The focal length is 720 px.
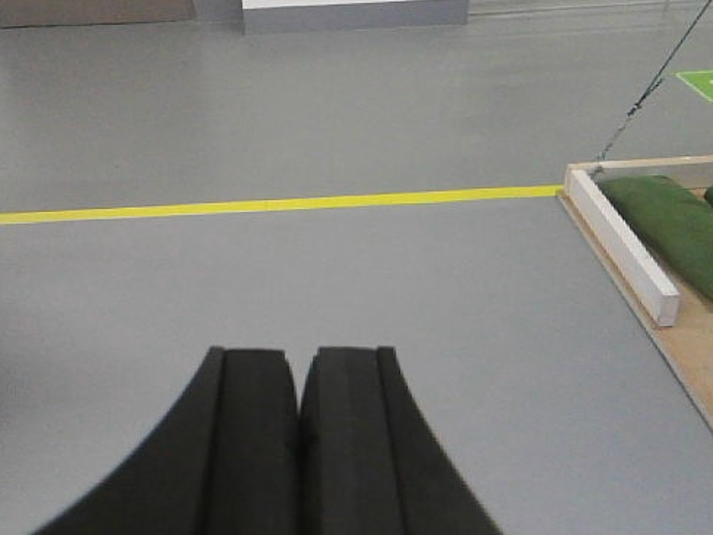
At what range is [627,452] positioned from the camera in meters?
1.234

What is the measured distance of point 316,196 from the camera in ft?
6.320

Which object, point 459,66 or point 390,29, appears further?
point 390,29

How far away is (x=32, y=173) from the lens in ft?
6.771

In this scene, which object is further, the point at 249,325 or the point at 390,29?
the point at 390,29

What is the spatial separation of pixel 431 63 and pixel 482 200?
1024 mm

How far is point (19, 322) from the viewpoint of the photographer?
1.522m

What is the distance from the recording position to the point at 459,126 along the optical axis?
226.2 cm

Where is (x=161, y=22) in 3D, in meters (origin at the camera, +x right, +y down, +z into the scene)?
(-0.903, -1.136, 3.241)

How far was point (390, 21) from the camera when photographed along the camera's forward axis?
10.096 ft

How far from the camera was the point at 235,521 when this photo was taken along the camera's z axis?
92 millimetres

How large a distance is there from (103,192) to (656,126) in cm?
165.0

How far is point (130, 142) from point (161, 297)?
2.738ft

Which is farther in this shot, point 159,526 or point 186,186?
point 186,186

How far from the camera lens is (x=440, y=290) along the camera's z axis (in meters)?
1.581

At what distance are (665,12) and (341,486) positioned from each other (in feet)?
11.239

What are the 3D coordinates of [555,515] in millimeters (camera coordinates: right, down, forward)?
(294, 367, 1142)

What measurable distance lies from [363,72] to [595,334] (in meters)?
1.525

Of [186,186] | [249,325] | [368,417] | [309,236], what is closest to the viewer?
[368,417]

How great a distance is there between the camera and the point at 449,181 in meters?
1.972

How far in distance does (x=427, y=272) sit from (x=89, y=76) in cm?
175.6

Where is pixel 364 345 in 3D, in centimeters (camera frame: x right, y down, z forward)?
(1.4, 14.9, 140.9)

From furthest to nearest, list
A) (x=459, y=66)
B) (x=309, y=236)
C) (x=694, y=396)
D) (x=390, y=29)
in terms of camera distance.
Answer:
1. (x=390, y=29)
2. (x=459, y=66)
3. (x=309, y=236)
4. (x=694, y=396)
